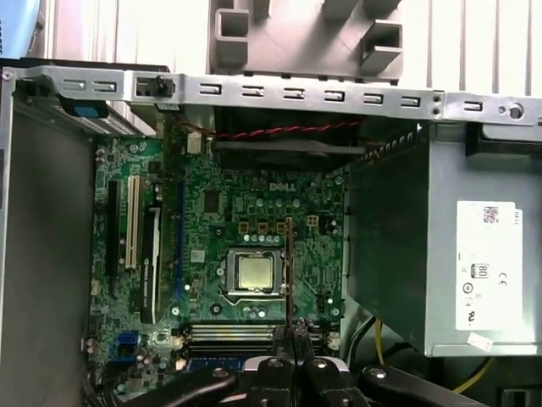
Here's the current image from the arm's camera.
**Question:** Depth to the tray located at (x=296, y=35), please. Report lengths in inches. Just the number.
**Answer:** 13.7

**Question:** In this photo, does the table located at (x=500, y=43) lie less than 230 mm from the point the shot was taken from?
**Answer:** no

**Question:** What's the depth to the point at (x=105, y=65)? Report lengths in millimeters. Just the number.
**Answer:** 191

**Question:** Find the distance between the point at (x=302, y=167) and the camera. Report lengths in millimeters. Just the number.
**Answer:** 279

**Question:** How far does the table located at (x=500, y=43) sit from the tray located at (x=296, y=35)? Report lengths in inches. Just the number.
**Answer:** 9.2

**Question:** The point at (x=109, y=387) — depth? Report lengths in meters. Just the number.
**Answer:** 0.275

